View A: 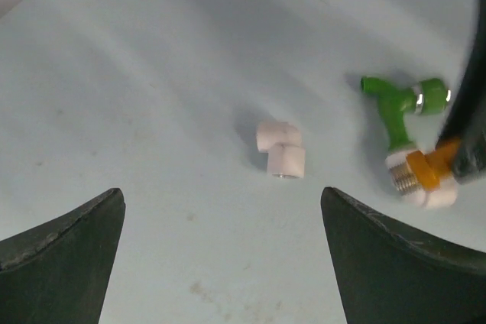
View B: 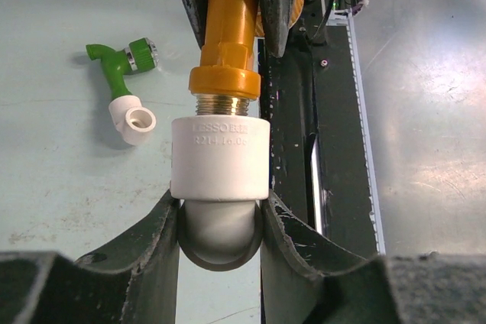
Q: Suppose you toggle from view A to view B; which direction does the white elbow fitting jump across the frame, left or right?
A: left
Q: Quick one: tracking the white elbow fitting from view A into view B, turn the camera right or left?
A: left
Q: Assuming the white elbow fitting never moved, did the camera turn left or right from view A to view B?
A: right
